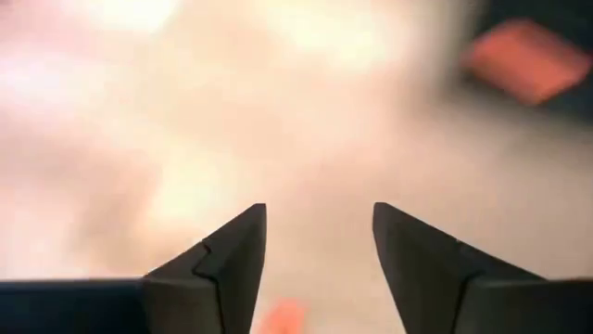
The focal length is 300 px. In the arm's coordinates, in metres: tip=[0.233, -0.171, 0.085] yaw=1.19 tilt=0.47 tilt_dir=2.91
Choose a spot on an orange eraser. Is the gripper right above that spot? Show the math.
Orange eraser: at (520, 57)
Going straight down, the gripper lands at: (320, 207)
Error right in the picture ≈ 0.126 m
Error up in the picture ≈ 0.096 m
Picture right, in the arm's axes = (cos(yaw), sin(yaw)) = (cos(1.19), sin(1.19)) = (0.372, 0.928)
Picture up, in the arm's axes = (-sin(yaw), cos(yaw)) = (-0.928, 0.372)
Move = error right · picture right + error up · picture up = 0.126 · (0.372, 0.928) + 0.096 · (-0.928, 0.372) = (-0.042, 0.153) m
New position = tip + move = (0.233, -0.171) + (-0.042, 0.153) = (0.191, -0.018) m
Distance to move = √((-0.042)² + 0.153²) = 0.159 m
Lined up (within 0.02 m)? 0.159 ≥ 0.02, so no
